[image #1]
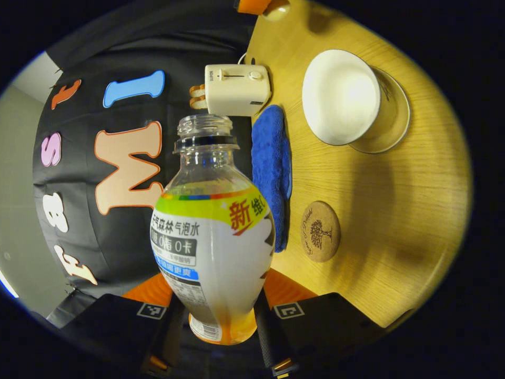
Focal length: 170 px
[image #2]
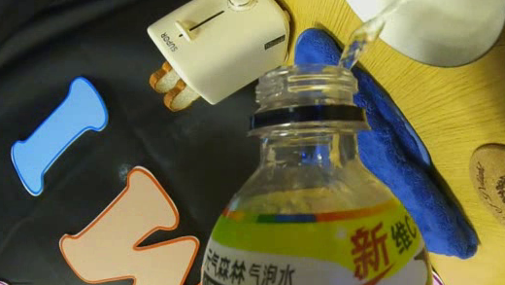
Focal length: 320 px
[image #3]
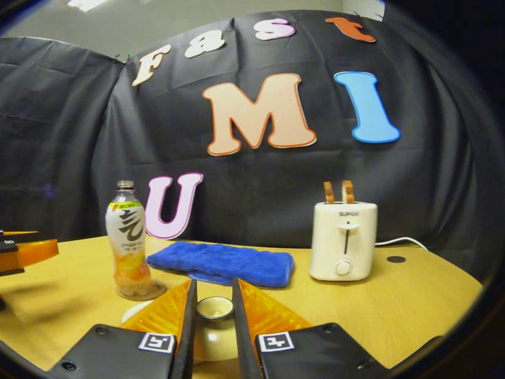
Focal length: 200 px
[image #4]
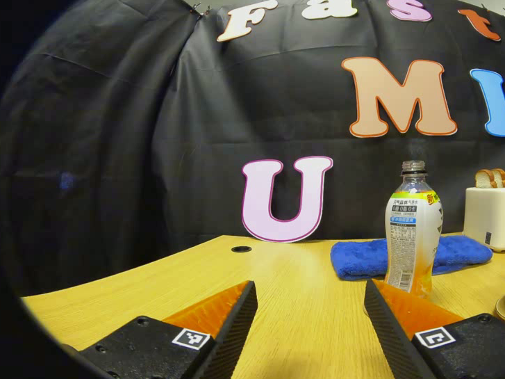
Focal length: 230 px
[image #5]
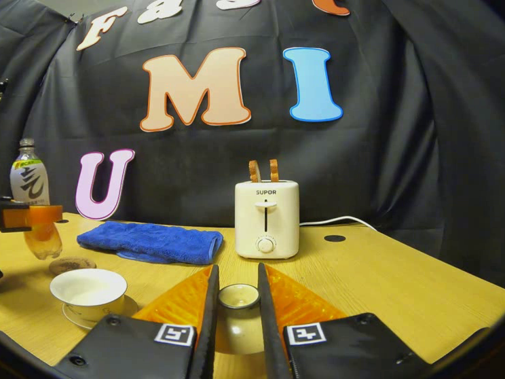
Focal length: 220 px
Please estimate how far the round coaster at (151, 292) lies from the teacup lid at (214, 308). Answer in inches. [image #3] Just about 9.6 in.
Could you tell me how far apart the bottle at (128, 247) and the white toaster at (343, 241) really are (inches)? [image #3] It comes to 14.7 in.
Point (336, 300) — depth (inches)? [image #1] I'd estimate 2.6 in.
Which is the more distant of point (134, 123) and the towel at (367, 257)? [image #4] I'd go with point (134, 123).
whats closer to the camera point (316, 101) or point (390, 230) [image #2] Looks like point (390, 230).
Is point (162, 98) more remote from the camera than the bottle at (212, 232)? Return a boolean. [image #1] true
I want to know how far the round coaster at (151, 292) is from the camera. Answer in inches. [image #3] 10.8 in.
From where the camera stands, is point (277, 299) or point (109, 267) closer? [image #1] Point (277, 299) sits closer.
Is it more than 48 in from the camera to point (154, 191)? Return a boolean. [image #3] false
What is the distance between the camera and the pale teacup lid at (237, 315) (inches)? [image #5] The pale teacup lid at (237, 315) sits about 4.4 in away.
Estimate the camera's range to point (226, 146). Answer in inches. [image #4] About 31.7 in from the camera.
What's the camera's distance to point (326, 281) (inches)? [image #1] Estimated at 7.8 in.
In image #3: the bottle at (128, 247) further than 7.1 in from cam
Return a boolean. true
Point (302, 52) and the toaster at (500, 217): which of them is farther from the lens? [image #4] Point (302, 52) is more distant.
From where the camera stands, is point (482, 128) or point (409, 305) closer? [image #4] Point (409, 305) sits closer.
